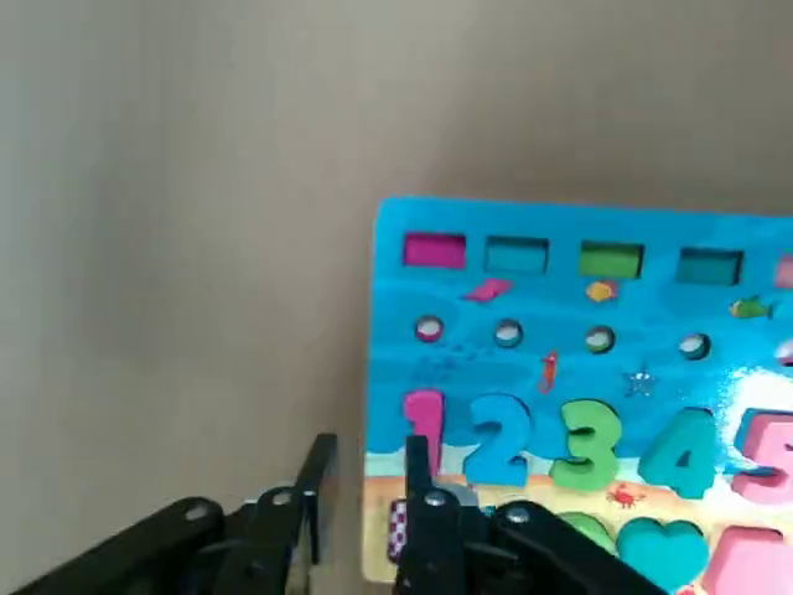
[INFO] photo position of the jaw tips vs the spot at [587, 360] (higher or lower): Lower.
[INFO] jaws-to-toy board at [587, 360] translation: Right by 8.4 cm, up by 2.3 cm, forward by 4.3 cm.
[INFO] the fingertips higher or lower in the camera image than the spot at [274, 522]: Higher.
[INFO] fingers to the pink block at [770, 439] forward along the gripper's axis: 3.8 cm.
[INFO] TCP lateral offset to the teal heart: Right by 12.4 cm.
